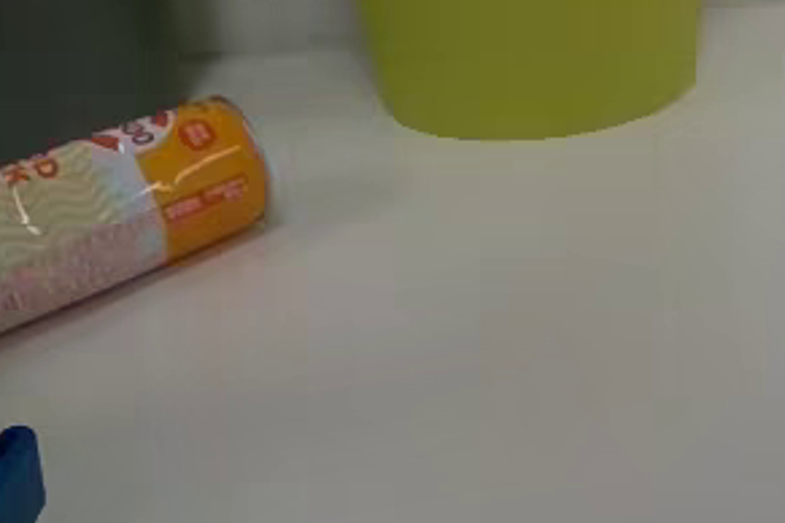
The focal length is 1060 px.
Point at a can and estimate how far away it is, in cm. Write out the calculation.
Position in the image: (39, 235)
Endpoints: (51, 152), (104, 288)
Apparent size = sqrt((104 - 51)^2 + (288 - 152)^2) = 146 px
True size: about 5.0 cm
Depth = focal length * true size / apparent size = 1060 * 5.0 / 146 = 36.3 cm
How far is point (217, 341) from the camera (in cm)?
34.2
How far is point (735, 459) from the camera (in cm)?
26.0
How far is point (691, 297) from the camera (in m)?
0.331
